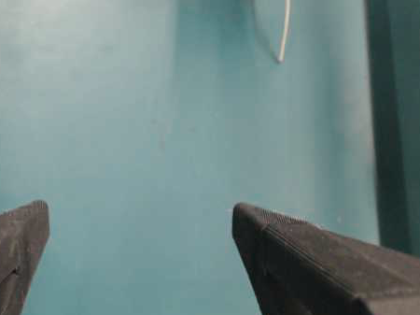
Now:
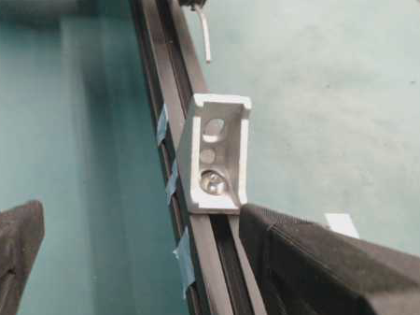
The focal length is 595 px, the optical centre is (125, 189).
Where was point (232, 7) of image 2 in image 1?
out of view
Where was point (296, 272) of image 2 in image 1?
on the gripper
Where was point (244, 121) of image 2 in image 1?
out of view
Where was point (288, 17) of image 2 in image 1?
out of view
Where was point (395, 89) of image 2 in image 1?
out of view
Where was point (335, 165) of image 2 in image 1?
out of view
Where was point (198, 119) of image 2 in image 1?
out of view
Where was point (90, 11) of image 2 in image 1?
out of view
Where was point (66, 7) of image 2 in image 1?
out of view
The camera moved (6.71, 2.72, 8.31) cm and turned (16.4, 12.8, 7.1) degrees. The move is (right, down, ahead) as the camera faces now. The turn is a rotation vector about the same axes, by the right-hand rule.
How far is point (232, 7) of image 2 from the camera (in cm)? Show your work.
In image 1: out of view, so can't triangulate
Estimated depth ≈ 36.2 cm
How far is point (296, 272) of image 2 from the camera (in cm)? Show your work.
In image 1: it moves with the camera, so can't triangulate
Estimated depth ≈ 12.9 cm
